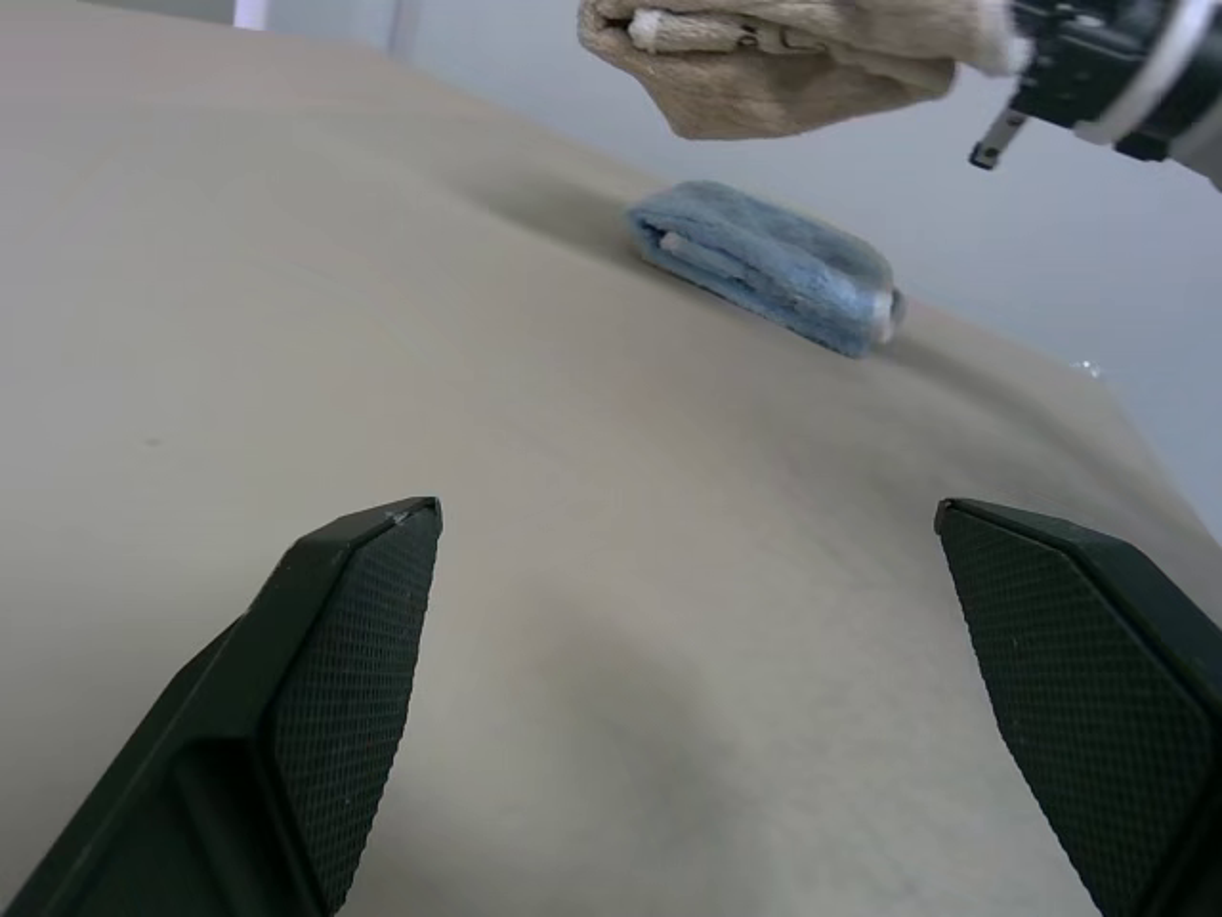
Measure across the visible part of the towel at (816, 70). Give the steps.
True span: about 14.5 cm
Endpoints: (619, 70), (1018, 70)
Apparent span = 1018 - 619 = 399 px
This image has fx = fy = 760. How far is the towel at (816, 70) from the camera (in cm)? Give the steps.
Depth = focal length * true span / apparent span = 760 * 14.5 / 399 = 27.6 cm
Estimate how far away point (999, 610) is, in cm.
8.8
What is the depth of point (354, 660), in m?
0.073
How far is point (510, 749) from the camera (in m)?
0.133
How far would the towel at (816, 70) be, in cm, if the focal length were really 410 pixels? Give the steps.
Depth = focal length * true span / apparent span = 410 * 14.5 / 399 = 14.9 cm
